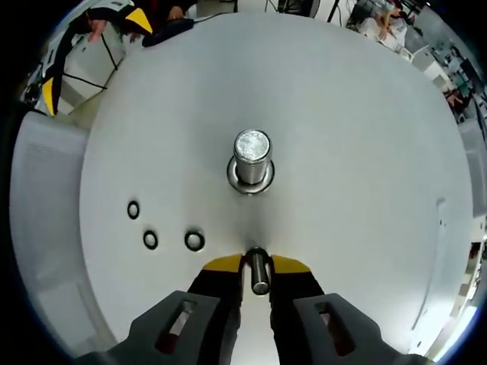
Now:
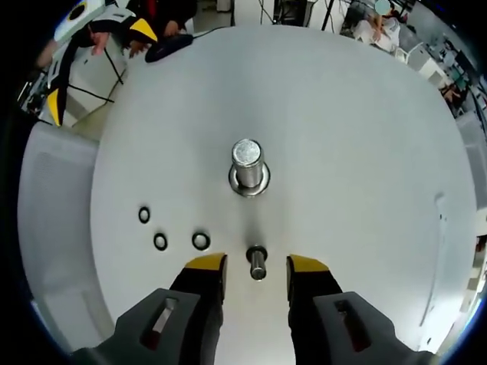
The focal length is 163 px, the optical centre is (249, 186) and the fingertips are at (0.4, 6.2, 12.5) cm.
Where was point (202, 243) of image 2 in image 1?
[195, 243]
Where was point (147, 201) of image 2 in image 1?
[137, 195]
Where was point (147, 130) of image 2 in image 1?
[140, 118]
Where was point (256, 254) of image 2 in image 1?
[256, 257]
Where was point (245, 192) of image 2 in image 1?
[245, 189]
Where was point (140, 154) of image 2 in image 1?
[132, 143]
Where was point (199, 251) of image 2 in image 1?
[192, 251]
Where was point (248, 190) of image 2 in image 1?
[248, 187]
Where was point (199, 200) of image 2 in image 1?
[193, 196]
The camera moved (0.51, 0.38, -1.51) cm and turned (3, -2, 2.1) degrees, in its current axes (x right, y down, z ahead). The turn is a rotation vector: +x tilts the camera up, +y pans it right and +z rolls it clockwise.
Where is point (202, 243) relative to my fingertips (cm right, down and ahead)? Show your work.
Same point in image 1: (195, 243)
Lens distortion: small
With the camera's turn undone = (195, 243) rotated by (-3, 2, -2.1) degrees = (203, 254)
Parallax in y = 254 − 243 = 11 px
Pixels from centre = 254 − 186 = 68 px
Depth = (focal length × move down − pixels from centre × move ahead) ÷ parallax = (163 × 0.38 − 68 × (-1.51)) ÷ 11 = (61.94 − (-102.68)) ÷ 11 = 164.62 ÷ 11 = 15.0 cm
Right of the camera ≈ -4.7 cm
Down from the camera ≈ 5.7 cm
From the fingertips = (right, down, depth) − fingertips = (-4.7, 5.7, 15.0) − (0.4, 6.2, 12.5) = (-5.1, -0.5, 2.5) cm
Would the fingertips close on that exact spot? no
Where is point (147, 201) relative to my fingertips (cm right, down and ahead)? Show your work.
Same point in image 1: (137, 195)
Lens distortion: too large to triangulate
Depth by eye ≈ 15.7 cm
Right of the camera ≈ -11.5 cm
Down from the camera ≈ 1.7 cm
From the fingertips = (right, down, depth) − fingertips = (-11.5, 1.7, 15.7) − (0.4, 6.2, 12.5) = (-11.9, -4.5, 3.2) cm
Would the fingertips close on that exact spot? no
